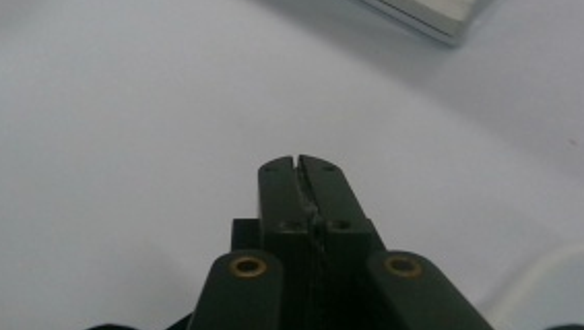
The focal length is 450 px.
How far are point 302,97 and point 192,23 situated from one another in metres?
0.078

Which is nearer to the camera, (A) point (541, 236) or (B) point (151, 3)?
(A) point (541, 236)

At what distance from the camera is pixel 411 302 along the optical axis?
65mm

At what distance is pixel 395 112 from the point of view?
0.710 feet

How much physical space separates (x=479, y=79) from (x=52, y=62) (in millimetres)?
217

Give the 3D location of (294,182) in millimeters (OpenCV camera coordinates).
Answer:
(0, 4, 105)

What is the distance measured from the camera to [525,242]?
0.185 m

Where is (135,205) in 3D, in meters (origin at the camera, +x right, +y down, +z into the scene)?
(-0.066, 0.017, 0.182)

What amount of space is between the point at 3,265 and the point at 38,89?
0.090 m

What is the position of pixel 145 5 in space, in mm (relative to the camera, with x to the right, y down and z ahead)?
(-83, -90, 248)

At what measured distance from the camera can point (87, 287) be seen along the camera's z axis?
0.163m

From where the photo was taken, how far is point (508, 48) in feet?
0.797

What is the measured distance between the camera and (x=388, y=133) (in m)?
0.210

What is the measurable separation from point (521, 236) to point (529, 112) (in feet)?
0.221

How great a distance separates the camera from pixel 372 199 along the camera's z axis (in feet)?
0.626

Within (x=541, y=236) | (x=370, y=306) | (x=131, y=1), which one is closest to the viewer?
(x=370, y=306)

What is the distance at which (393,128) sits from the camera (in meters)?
0.211

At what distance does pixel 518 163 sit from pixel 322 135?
8.7 centimetres

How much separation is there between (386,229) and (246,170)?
6.4 centimetres

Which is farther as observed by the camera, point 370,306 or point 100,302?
point 100,302

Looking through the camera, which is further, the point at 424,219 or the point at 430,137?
the point at 430,137

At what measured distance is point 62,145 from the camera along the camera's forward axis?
0.641ft

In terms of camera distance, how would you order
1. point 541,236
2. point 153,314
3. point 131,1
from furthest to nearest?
point 131,1
point 541,236
point 153,314
